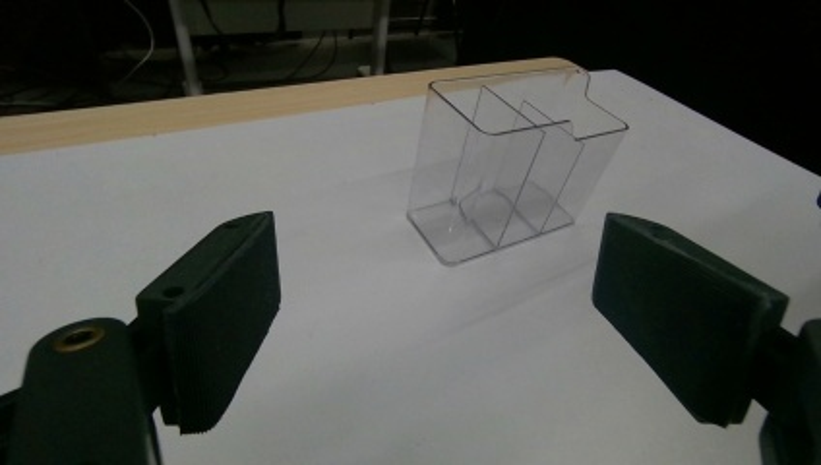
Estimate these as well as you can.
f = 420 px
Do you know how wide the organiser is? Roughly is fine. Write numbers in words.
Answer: five inches
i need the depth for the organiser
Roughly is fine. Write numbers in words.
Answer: nine inches
